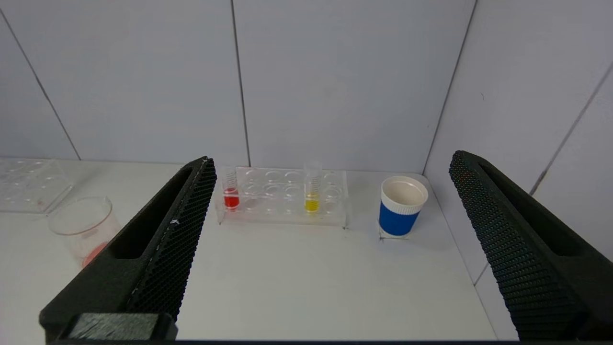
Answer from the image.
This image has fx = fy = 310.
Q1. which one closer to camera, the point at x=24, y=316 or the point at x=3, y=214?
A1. point at x=24, y=316

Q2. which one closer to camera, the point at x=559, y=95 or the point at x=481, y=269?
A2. point at x=559, y=95

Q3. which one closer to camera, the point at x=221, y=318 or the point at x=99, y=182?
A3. point at x=221, y=318

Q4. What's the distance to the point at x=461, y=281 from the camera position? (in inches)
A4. 19.4

